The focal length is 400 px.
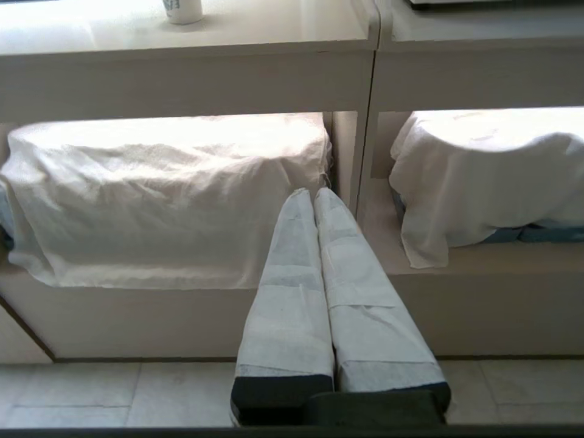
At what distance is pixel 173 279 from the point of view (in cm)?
88.1

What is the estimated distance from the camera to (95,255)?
35.54 inches

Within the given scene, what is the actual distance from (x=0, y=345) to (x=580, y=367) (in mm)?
1651

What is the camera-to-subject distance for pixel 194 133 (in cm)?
90.9

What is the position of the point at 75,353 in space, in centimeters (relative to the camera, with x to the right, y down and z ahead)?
(-63.1, 39.4, 112.3)

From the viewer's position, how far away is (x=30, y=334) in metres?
1.033

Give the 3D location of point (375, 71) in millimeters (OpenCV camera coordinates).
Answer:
(118, -208, 562)

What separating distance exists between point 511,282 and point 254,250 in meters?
0.584

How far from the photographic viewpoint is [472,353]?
112.0 cm

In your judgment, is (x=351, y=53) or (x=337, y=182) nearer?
(x=351, y=53)

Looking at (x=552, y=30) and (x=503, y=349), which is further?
(x=503, y=349)

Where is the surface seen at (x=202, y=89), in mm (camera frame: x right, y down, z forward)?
(-129, -187, 571)

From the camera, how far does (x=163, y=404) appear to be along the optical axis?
108.2 centimetres

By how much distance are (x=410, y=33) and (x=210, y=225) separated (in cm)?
53.9

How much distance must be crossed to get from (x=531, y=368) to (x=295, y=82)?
3.583 feet

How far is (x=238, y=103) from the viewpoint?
0.588m

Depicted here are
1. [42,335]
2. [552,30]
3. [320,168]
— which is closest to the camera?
[552,30]

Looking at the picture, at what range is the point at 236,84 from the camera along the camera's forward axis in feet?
1.862

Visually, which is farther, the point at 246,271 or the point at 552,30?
the point at 246,271

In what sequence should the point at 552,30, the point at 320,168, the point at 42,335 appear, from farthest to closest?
1. the point at 42,335
2. the point at 320,168
3. the point at 552,30

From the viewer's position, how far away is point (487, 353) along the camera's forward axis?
112.5 cm

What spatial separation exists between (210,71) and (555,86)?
49.4cm

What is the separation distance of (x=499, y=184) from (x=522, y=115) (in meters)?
0.159
